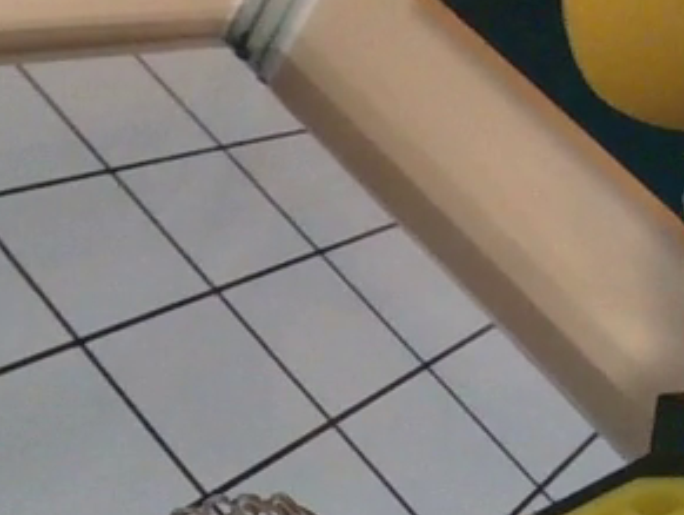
Prompt: What distance separates point (327,313) from the camera? In centimetres, please.
Response: 56

Prompt: Is the distance from the camera to point (609,318) smaller than the distance from the camera to point (271,429)? (Y/N)
Response: N

Prompt: Which of the two, point (111,262) or point (494,349), is further from the camera?
Response: point (494,349)

Prompt: Guess how far point (203,210) is from the lens. In centimetres, please.
Response: 57

Prompt: What's the spatial distance between point (609,318) and point (203,210)? In centimetres, please.
Response: 31

Prompt: Point (111,262) from point (219,142), distance? In centimetres, please.
Response: 17

Prompt: How far back from the lens is point (219,142)? In centimetres, please.
Response: 64

